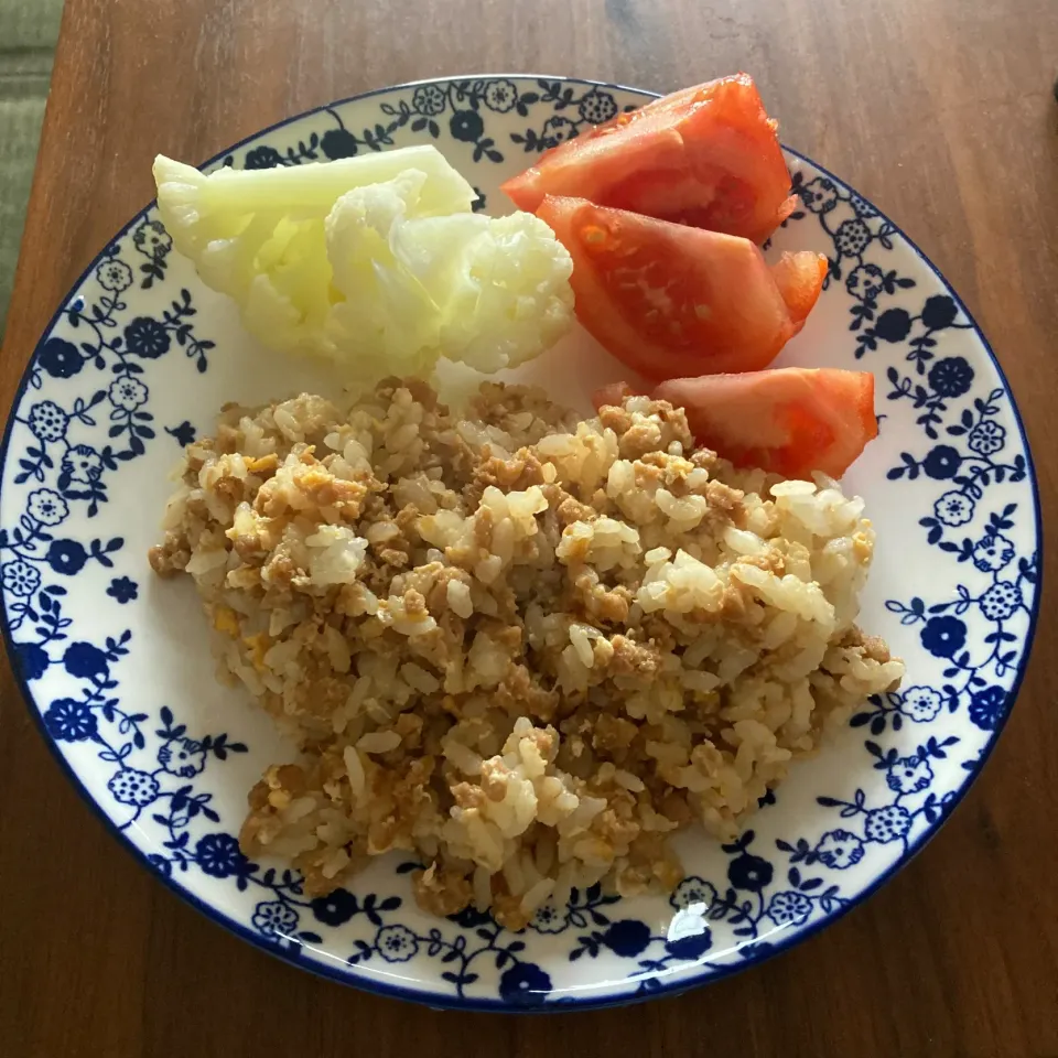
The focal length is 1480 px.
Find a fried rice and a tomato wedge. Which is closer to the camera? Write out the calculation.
Fried rice: at (514, 633), depth ≈ 29.6 cm
Tomato wedge: at (677, 162), depth ≈ 33.9 cm
Depths: 29.6 < 33.9
Closer to the camera: fried rice
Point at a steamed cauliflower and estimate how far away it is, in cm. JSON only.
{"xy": [373, 262], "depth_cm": 31.7}
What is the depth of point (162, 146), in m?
0.377
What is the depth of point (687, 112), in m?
0.340
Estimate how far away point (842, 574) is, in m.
0.304
